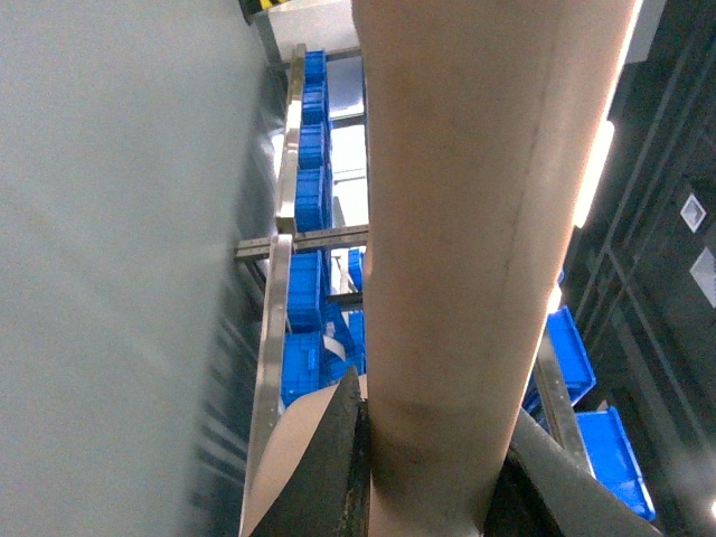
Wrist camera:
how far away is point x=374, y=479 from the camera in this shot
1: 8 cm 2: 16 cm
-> 1
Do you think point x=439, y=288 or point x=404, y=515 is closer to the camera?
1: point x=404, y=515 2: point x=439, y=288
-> 2
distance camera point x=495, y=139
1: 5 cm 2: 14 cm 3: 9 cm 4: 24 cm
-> 1
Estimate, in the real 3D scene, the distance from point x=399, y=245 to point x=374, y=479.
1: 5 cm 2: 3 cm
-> 1
